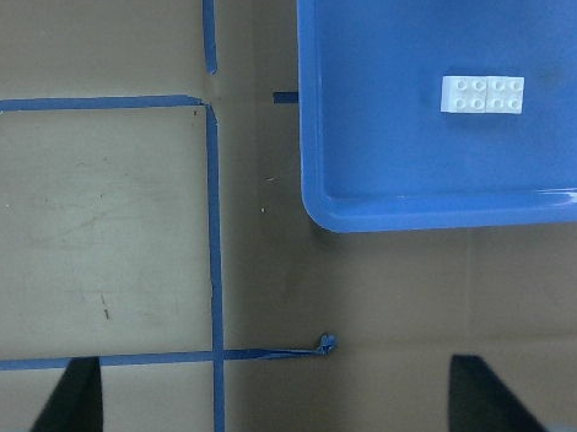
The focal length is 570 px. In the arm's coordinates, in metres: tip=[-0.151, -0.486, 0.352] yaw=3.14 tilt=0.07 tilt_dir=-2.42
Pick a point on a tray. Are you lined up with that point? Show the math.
Tray: pixel (411, 1)
Where the gripper would land: (230, 194)
Offset right in the picture ≈ 0.164 m
Offset up in the picture ≈ 0.169 m
Picture right, in the arm's axes = (cos(yaw), sin(yaw)) = (cos(3.14), sin(3.14)) = (-1.000, 0.002)
Picture up, in the arm's axes = (-sin(yaw), cos(yaw)) = (-0.002, -1.000)
Move = offset right × picture right + offset up × picture up = 0.164 × (-1.000, 0.002) + 0.169 × (-0.002, -1.000) = (-0.164, -0.169) m
Target = tip + move = (-0.151, -0.486) + (-0.164, -0.169) = (-0.315, -0.655) m
Length of the move = √((-0.164)² + (-0.169)²) = 0.235 m
Lined up (within 0.02 m)? 0.235 ≥ 0.02, so no
